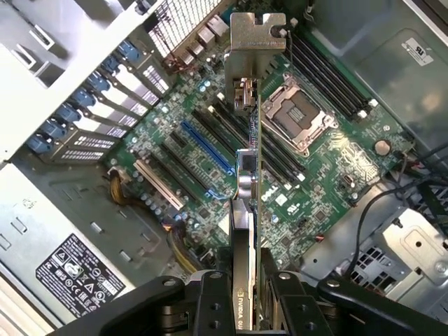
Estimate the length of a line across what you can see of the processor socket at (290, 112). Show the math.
True size ≈ 8.3 cm
Opposite edges: (271, 95), (318, 136)
Apparent size = √((318 - 271)² + (136 - 95)²) = 62 px
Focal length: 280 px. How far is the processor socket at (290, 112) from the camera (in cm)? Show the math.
Distance = focal length · true size / apparent size = 280 · 8.3 / 62 = 37.5 cm
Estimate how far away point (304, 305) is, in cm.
8.9
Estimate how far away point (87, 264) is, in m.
0.234
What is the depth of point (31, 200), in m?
0.232
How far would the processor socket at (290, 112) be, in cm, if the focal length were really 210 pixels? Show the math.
Distance = focal length · true size / apparent size = 210 · 8.3 / 62 = 28.1 cm
